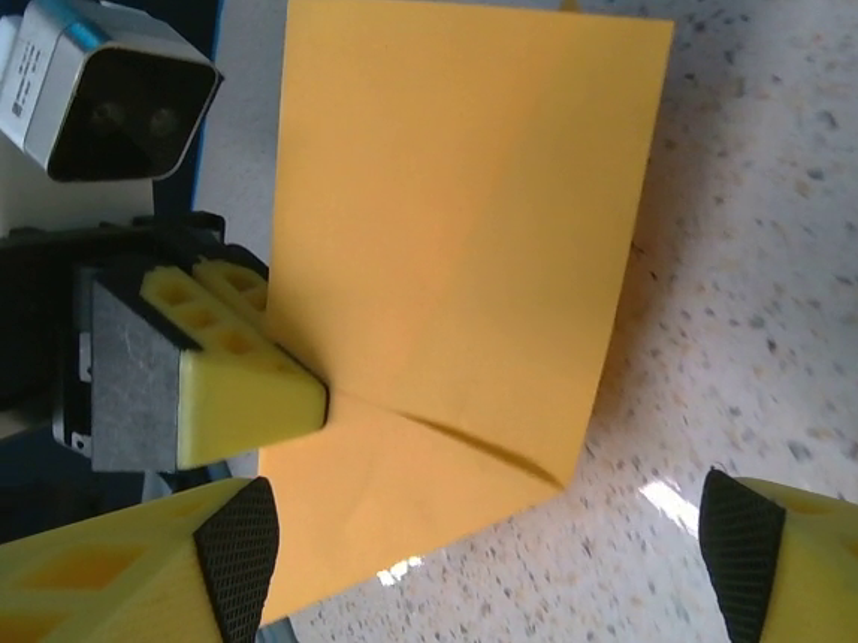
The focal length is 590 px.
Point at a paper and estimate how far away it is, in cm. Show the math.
Location: (464, 142)
Endpoints: (445, 543), (480, 7)
Size in pixels = sqrt((480 - 445)^2 + (543 - 7)^2) = 537 px
True size ≈ 13.1 cm
Depth = focal length * true size / size in pixels = 590 * 13.1 / 537 = 14.4 cm
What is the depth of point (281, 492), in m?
0.177
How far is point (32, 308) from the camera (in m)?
0.160
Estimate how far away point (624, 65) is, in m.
0.119
